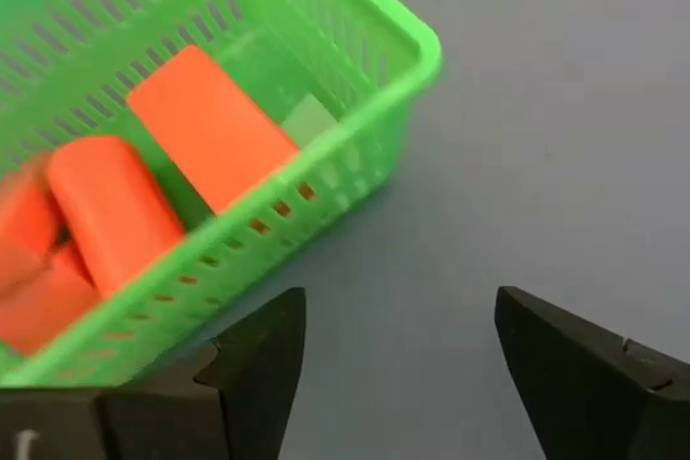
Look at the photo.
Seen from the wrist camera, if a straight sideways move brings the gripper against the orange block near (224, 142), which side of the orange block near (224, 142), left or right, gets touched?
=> right
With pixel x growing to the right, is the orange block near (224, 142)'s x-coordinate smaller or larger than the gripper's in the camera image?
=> smaller
